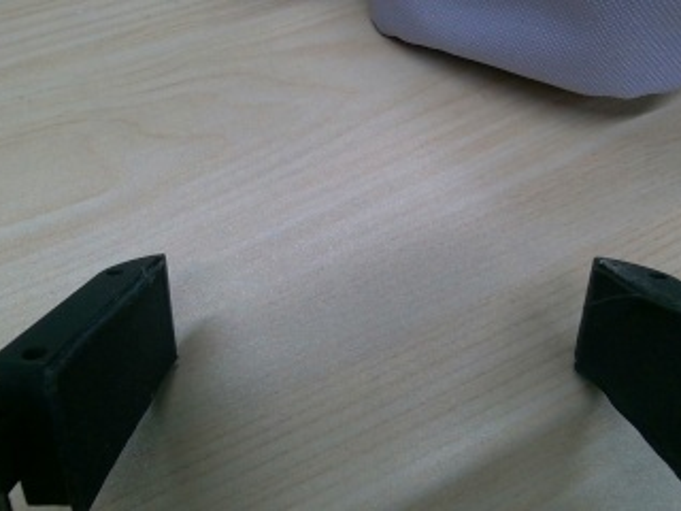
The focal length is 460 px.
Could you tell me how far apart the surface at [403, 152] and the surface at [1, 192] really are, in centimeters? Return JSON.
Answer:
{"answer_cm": 11.0}
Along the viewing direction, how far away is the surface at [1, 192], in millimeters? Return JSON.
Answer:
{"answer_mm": 121}
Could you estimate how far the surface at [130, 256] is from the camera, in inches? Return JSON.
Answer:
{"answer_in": 4.5}
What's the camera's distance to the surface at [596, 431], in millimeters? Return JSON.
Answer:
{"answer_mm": 95}
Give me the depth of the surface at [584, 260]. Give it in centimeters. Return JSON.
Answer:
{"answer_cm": 11.3}
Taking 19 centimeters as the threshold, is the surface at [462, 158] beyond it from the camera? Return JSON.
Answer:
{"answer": false}
